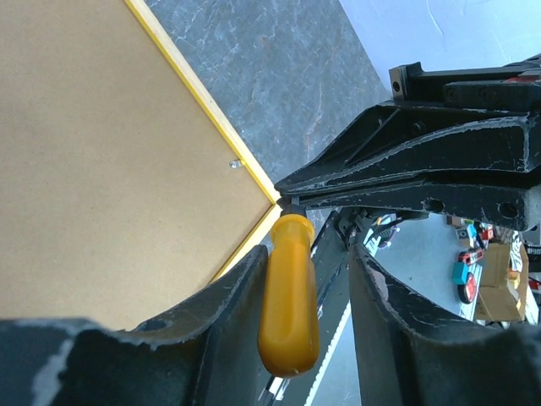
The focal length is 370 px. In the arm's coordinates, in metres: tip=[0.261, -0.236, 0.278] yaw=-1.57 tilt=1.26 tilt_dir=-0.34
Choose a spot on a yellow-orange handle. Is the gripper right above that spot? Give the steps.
Yellow-orange handle: pixel (288, 296)
Spot straight below the gripper: (101, 272)
Error right in the picture ≈ -0.027 m (measured parallel to the ground, though from here the point appears right of the landing spot)
Error up in the picture ≈ -0.018 m
Picture right, in the arm's axes = (cos(yaw), sin(yaw)) = (cos(-1.57), sin(-1.57)) = (0.001, -1.000)
Picture up, in the arm's axes = (-sin(yaw), cos(yaw)) = (1.000, 0.001)
Move = error right * picture right + error up * picture up = -0.027 * (0.001, -1.000) + (-0.018) * (1.000, 0.001) = (-0.018, 0.027) m
Goal = tip + move = (0.261, -0.236) + (-0.018, 0.027) = (0.243, -0.209) m
Length of the move = sqrt((-0.018)^2 + 0.027^2) = 0.032 m
Lined up (within 0.02 m)? 0.032 >= 0.02, so no
